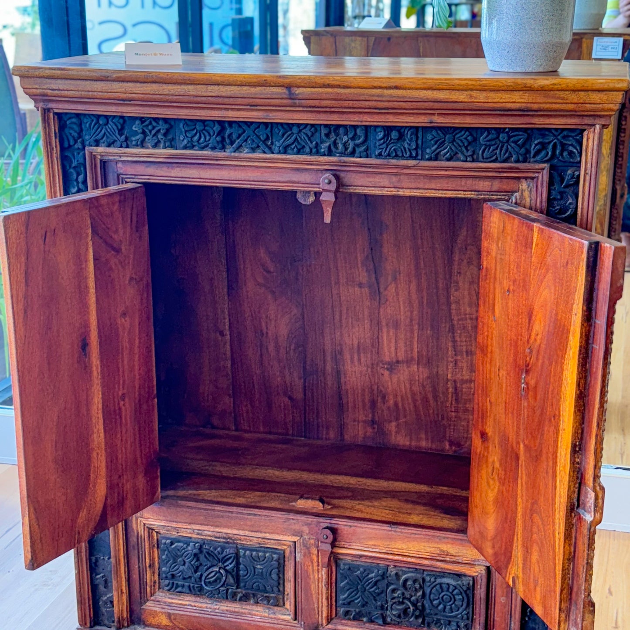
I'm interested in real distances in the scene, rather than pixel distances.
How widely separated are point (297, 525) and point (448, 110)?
0.88 meters

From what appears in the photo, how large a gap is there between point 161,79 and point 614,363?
2657 mm

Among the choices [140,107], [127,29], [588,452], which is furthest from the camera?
[127,29]

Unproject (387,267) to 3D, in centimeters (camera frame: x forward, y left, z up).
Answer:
(190, -17, 11)

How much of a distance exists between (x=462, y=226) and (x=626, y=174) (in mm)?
2402

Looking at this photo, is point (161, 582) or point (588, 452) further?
point (161, 582)

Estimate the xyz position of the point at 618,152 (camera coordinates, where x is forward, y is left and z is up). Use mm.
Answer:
(3676, -1370, 731)

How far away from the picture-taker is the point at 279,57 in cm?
185

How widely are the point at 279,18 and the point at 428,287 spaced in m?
3.45

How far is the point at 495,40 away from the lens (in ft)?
4.75

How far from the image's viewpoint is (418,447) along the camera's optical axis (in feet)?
6.60

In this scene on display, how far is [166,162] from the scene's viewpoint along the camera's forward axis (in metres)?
1.56

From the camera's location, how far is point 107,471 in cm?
161

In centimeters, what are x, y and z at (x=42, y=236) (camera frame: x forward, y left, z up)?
(137, 46, 13)

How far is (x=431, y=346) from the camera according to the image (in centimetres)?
194

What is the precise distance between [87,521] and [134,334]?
1.22 ft

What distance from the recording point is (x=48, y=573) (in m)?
2.11

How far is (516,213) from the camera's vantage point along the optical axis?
1.33 m

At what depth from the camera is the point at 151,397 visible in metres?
1.72

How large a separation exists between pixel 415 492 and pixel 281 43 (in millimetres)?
3792

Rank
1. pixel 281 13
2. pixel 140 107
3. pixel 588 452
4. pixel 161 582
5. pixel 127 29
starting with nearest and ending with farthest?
1. pixel 588 452
2. pixel 140 107
3. pixel 161 582
4. pixel 127 29
5. pixel 281 13

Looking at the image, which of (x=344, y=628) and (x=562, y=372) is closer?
(x=562, y=372)
